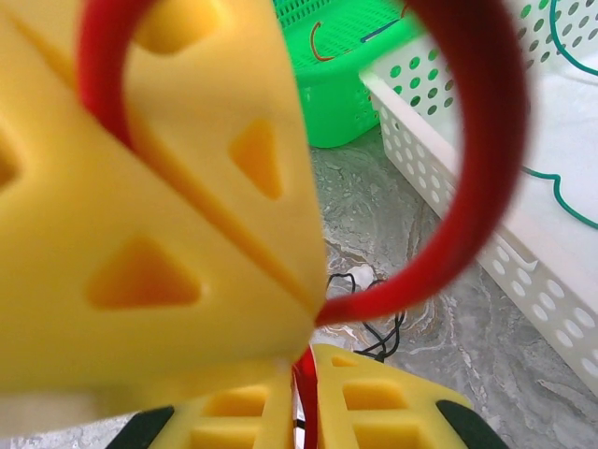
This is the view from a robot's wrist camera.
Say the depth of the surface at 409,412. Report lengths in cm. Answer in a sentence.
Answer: In camera coordinates, the surface at 409,412 has a depth of 6.0 centimetres.
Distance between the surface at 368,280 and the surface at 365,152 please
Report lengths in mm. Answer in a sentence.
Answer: The vector from the surface at 368,280 to the surface at 365,152 has a length of 117 millimetres.
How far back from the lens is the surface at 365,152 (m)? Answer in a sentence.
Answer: Along the camera's viewing axis, the surface at 365,152 is 0.304 metres out.
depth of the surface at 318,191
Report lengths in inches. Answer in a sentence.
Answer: Looking through the camera, the surface at 318,191 is about 11.4 inches away.
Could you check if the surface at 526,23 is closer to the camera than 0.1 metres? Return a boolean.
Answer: False
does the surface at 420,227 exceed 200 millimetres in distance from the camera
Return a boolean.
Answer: True
